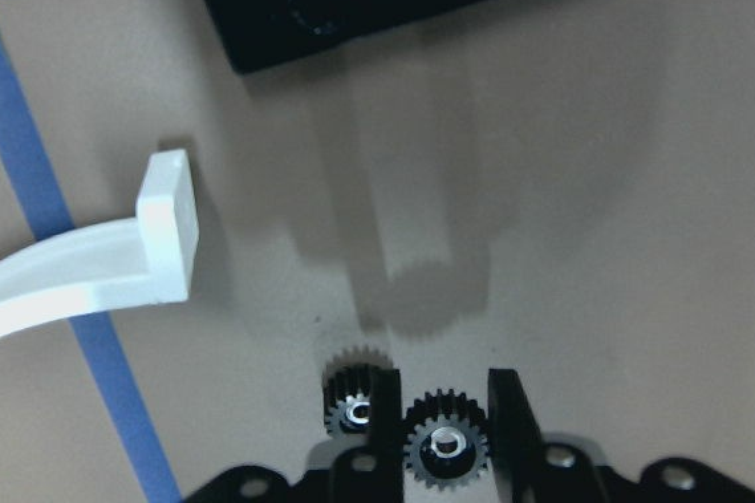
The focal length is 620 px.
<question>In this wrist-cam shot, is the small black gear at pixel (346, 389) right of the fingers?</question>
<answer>no</answer>
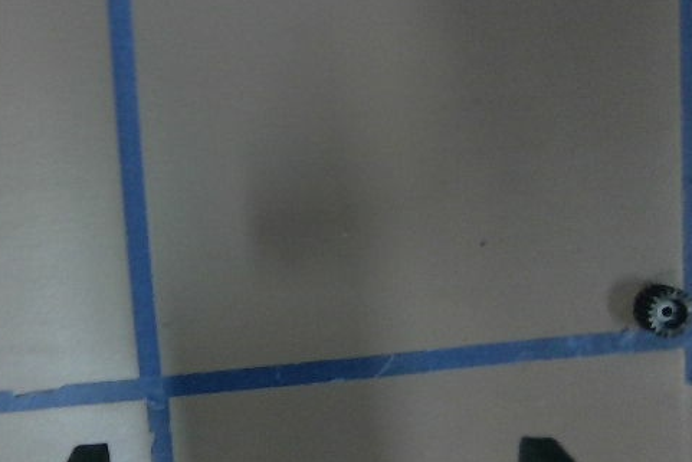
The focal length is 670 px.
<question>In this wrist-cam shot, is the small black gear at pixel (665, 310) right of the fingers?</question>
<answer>yes</answer>
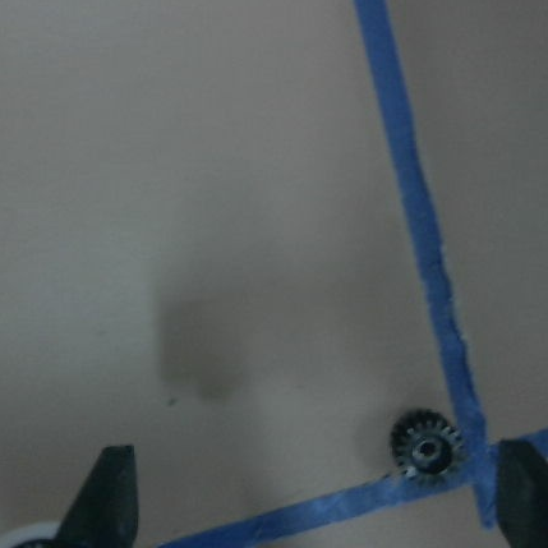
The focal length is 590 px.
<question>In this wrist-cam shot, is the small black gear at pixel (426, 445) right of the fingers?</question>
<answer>yes</answer>
